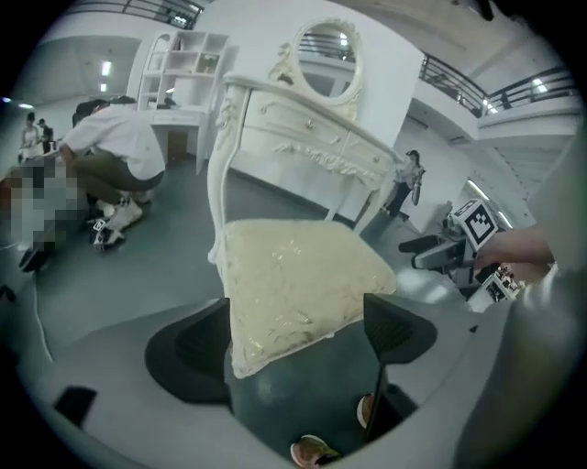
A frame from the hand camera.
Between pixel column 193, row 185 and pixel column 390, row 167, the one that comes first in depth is pixel column 390, row 167.
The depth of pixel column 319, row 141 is 46.7 cm.
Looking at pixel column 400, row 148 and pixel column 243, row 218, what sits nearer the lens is pixel column 243, row 218.
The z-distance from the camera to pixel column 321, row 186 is 137.9 cm.
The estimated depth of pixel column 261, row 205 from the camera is 127.6 cm.
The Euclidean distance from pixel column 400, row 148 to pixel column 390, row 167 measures 334.8 cm.
